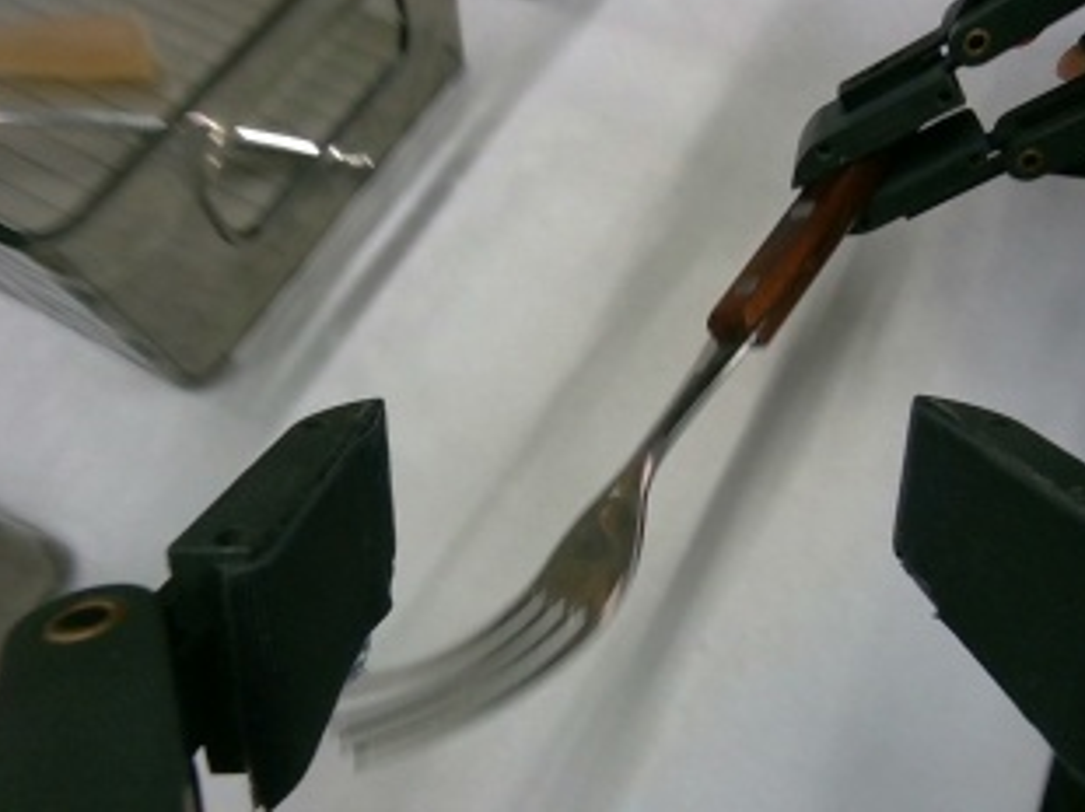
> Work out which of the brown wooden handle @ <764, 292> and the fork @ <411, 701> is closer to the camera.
The brown wooden handle.
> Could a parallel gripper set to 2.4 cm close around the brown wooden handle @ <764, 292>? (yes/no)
Yes.
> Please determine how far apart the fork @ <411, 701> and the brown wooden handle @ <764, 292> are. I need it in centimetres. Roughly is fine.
13 cm.
